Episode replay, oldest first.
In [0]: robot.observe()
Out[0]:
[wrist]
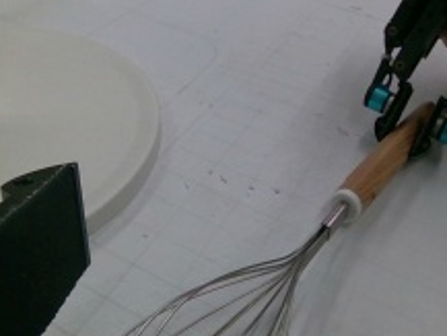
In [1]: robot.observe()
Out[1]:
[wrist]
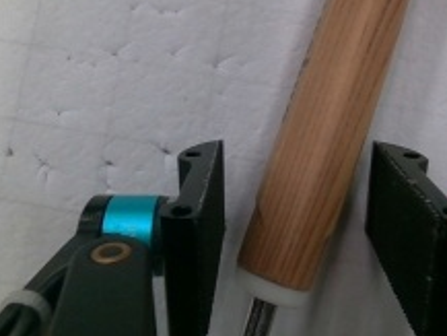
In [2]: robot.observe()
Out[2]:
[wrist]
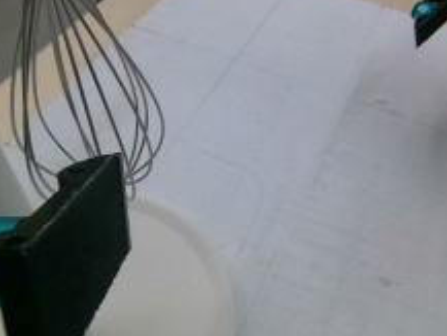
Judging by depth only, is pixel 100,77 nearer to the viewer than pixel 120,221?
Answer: No
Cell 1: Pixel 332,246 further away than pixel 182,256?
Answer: Yes
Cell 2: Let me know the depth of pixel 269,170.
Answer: Depth: 15.7 in.
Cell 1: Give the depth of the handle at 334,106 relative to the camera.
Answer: 3.5 in.
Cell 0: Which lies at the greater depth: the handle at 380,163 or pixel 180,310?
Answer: The handle at 380,163 is deeper.
